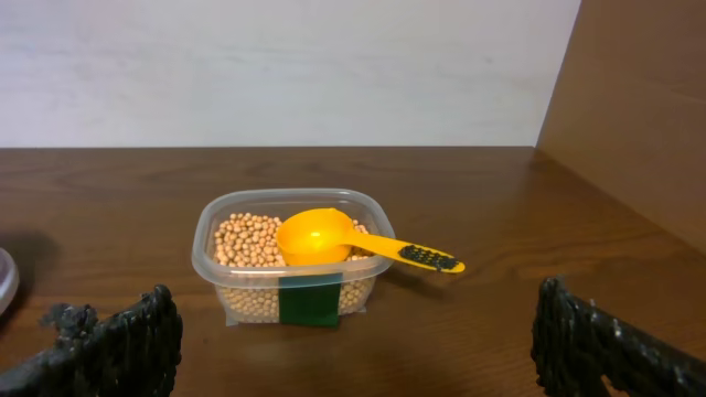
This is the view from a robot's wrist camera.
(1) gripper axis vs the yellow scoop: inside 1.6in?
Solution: no
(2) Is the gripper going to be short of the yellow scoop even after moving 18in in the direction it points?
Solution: no
